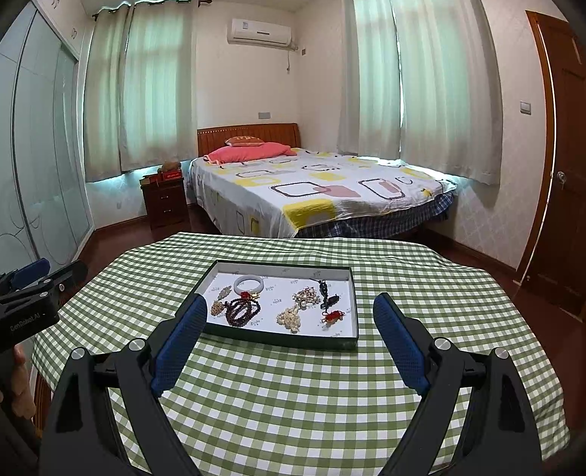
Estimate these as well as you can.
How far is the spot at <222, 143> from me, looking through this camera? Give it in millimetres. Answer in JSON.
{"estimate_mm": 2509}
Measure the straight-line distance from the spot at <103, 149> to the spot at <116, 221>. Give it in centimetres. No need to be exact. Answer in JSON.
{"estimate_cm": 86}
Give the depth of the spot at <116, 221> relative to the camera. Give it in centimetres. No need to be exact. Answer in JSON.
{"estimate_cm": 214}
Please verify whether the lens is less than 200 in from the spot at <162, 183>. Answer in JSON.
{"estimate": true}
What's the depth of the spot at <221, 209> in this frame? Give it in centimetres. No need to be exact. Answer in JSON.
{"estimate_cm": 146}
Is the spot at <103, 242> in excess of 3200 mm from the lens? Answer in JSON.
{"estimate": false}
